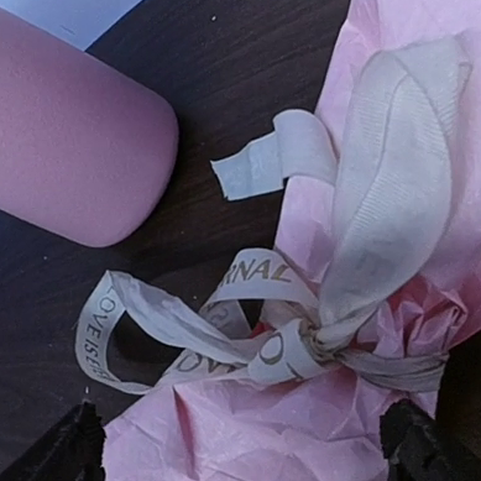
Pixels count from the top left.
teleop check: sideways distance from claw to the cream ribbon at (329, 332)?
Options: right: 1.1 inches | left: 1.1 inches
right: 1.1 inches
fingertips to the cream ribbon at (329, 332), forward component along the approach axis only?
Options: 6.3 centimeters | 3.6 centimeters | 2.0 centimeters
3.6 centimeters
